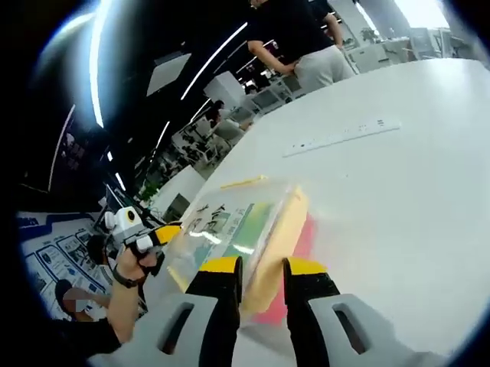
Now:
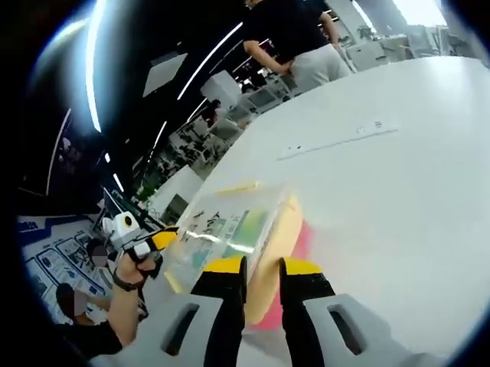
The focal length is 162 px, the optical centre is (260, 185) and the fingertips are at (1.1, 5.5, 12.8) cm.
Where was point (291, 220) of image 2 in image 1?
[296, 212]
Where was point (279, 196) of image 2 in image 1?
[286, 186]
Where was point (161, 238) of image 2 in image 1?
[164, 233]
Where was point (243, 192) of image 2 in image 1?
[248, 185]
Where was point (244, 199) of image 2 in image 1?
[249, 192]
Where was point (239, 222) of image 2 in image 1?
[243, 215]
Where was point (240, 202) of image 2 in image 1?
[245, 195]
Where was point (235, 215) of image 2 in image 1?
[240, 209]
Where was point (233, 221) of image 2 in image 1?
[238, 214]
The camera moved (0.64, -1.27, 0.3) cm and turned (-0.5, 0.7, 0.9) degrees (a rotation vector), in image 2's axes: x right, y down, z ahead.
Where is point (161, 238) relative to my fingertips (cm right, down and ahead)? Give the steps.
Same point in image 1: (164, 233)
Lens distortion: too large to triangulate
Estimated depth ≈ 25.3 cm
Right of the camera ≈ -18.9 cm
Down from the camera ≈ 10.2 cm
From the fingertips = (right, down, depth) − fingertips = (-18.9, 10.2, 25.3) − (1.1, 5.5, 12.8) = (-20.0, 4.7, 12.5) cm
Would closing now pinch that exact spot? no
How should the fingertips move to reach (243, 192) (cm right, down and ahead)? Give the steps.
Same point in image 1: (248, 185)
Lens distortion: small
Corrected for the turn = (248, 185) rotated by (0.5, -0.7, -0.9) degrees = (246, 184)
Disparity in y = 184 − 192 = -8 px, too small to triangulate
Estimated depth ≈ 20.9 cm
Right of the camera = (x − centre x) × depth / focal length = (243 − 260) × 20.9 / 162 = -2.2 cm
Down from the camera = (y − centre y) × depth / focal length = (192 − 185) × 20.9 / 162 = 0.9 cm
From the fingertips = (right, down, depth) − fingertips = (-2.2, 0.9, 20.9) − (1.1, 5.5, 12.8) = (-3.3, -4.6, 8.1) cm
Would closing now pinch that exact spot? no
